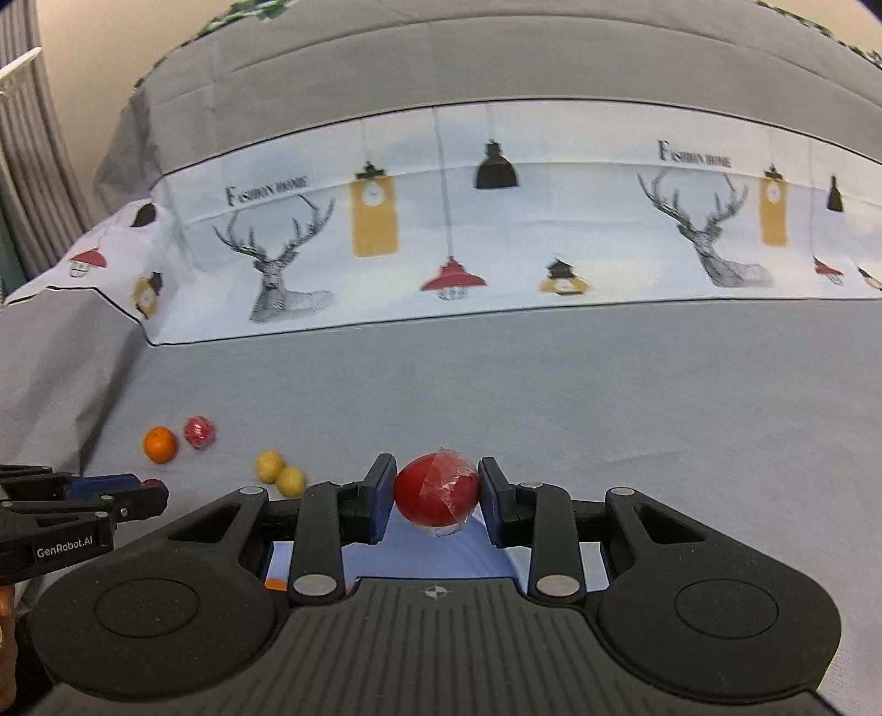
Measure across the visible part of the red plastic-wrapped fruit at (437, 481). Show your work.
Actual span ~ 2.6 cm
Edge pixels: (437, 451), (437, 529)
Span in the image = 529 - 451 = 78 px
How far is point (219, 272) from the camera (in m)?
0.56
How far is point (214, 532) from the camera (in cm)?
7.6
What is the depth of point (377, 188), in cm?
50.8
